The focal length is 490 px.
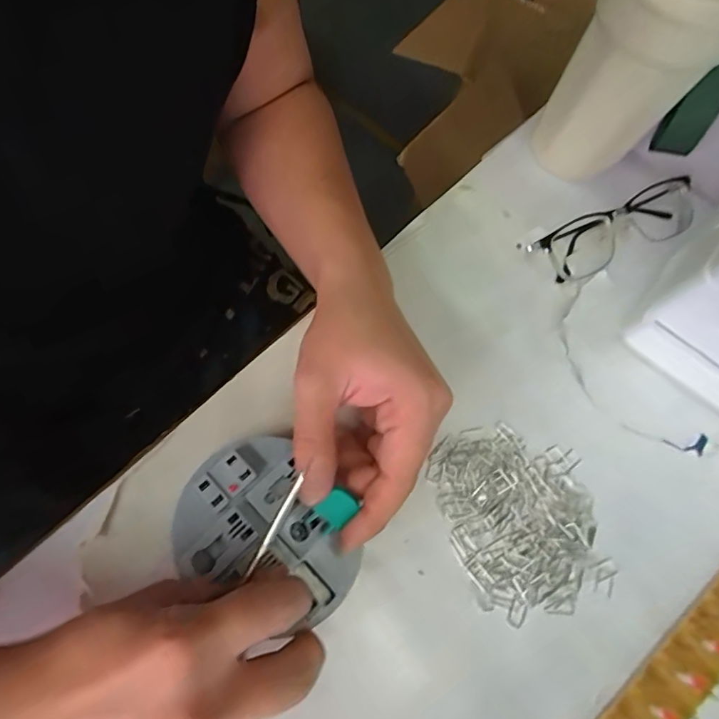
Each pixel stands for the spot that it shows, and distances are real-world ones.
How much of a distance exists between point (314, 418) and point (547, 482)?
6.32 inches

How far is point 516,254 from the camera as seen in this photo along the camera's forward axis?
0.392 meters

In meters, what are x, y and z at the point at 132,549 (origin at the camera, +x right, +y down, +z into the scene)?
(-0.130, 0.108, 0.266)

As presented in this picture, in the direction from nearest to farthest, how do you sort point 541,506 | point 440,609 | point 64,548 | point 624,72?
point 64,548 → point 440,609 → point 541,506 → point 624,72

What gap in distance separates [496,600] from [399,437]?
0.119 meters

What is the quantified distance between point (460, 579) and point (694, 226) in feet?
0.995

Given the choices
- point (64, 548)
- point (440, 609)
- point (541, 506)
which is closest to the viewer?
point (64, 548)

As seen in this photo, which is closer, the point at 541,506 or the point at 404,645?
the point at 404,645

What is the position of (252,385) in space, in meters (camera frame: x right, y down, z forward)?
(-0.071, 0.017, 0.310)

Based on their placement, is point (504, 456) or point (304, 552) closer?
point (304, 552)

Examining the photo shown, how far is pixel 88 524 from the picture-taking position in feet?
0.845

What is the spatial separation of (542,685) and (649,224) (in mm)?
334

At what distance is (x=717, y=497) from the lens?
1.114 feet

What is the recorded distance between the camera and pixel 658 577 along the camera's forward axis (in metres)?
0.313

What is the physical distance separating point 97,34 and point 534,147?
1.100 ft

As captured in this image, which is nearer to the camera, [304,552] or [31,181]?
[304,552]

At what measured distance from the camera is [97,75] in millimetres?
316

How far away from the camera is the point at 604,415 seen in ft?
1.137

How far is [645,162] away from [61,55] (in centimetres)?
45.5

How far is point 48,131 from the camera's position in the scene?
0.330m

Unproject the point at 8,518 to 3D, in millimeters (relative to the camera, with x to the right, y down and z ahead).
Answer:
(-298, 135, 379)

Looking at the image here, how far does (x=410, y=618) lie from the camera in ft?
0.917

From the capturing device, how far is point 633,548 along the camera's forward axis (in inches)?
12.53
